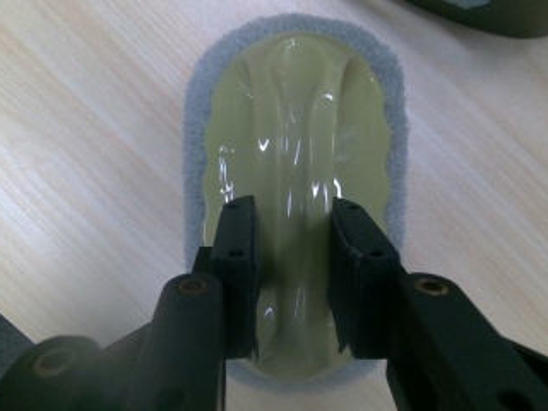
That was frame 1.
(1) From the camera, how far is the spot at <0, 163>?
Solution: about 16.4 cm
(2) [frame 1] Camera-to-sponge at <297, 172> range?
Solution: about 9.4 cm
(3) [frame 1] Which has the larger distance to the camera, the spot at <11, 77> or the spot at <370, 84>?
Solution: the spot at <11, 77>
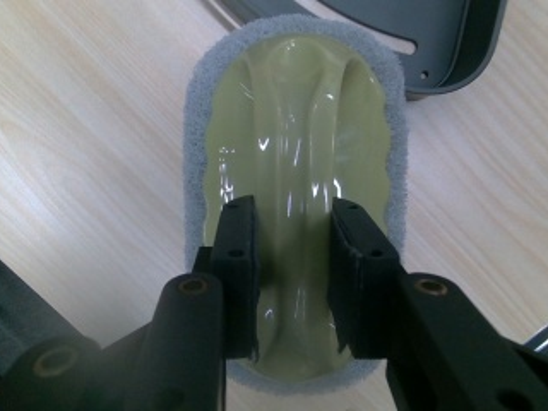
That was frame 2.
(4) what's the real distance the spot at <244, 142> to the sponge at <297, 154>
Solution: about 2.2 cm
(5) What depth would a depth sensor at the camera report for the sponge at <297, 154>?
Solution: about 9.4 cm
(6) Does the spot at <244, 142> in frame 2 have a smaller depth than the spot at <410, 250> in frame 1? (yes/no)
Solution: yes
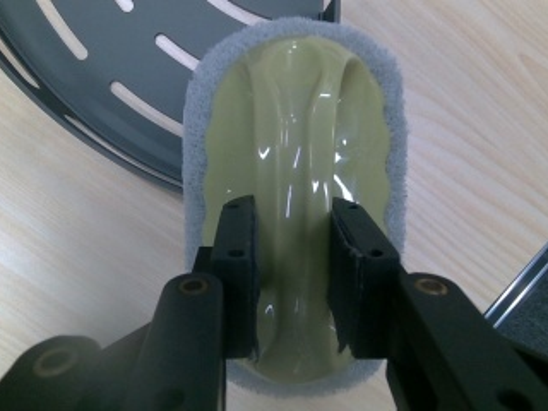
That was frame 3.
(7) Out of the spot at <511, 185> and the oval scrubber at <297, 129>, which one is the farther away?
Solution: the spot at <511, 185>
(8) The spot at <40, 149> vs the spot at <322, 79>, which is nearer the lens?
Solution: the spot at <322, 79>
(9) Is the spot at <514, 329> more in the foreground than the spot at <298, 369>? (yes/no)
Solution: no
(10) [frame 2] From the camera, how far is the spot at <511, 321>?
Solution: about 25.1 cm
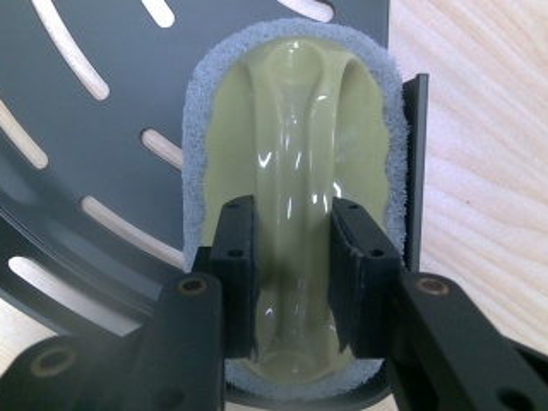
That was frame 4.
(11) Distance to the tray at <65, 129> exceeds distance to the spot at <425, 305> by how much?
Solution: about 8.9 cm
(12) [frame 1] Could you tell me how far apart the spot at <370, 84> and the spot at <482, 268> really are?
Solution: about 11.0 cm
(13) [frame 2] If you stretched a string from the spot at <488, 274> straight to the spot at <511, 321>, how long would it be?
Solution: about 3.7 cm
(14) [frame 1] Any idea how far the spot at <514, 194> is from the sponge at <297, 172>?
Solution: about 12.4 cm
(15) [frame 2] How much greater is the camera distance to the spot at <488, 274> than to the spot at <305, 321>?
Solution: about 15.0 cm
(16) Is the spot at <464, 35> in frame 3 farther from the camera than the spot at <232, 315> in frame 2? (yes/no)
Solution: yes
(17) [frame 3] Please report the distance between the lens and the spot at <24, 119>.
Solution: about 22.5 cm
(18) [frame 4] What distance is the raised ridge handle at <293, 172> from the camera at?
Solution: about 9.3 cm
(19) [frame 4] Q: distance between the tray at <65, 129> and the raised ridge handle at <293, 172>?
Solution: about 11.6 cm
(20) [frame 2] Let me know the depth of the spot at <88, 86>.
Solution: about 22.0 cm
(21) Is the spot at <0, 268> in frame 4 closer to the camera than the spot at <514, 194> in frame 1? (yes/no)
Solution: yes
